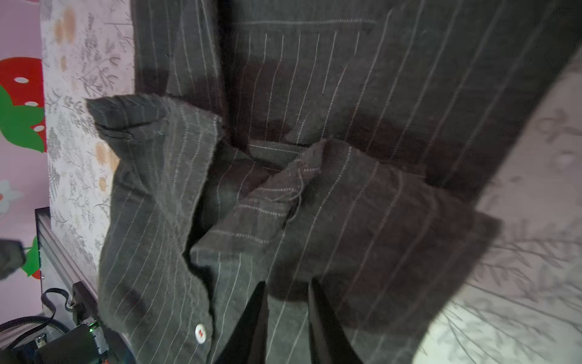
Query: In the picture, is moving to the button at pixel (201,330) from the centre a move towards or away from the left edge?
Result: towards
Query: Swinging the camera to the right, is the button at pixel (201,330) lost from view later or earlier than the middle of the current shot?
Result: earlier
